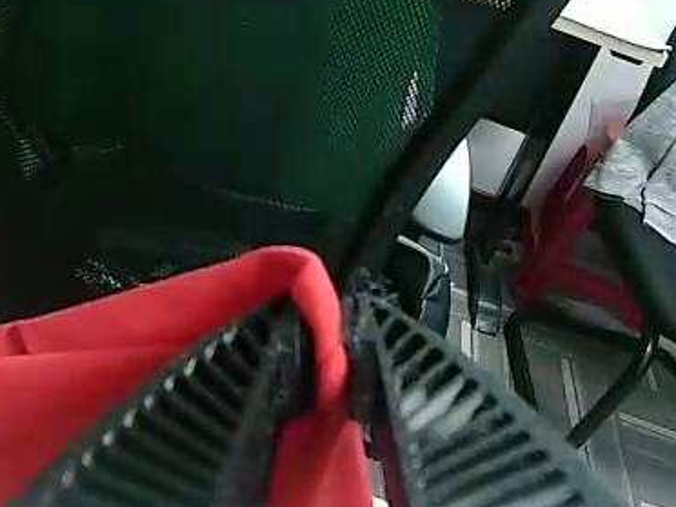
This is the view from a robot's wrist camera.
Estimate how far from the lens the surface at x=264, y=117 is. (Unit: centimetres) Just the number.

59

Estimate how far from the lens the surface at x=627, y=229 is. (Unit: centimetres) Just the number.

154

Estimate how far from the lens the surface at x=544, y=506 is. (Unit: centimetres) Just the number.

9

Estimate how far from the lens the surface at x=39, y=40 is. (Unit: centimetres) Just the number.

59

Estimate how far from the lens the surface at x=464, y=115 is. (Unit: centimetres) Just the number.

54

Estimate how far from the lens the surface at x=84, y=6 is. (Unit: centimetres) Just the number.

56

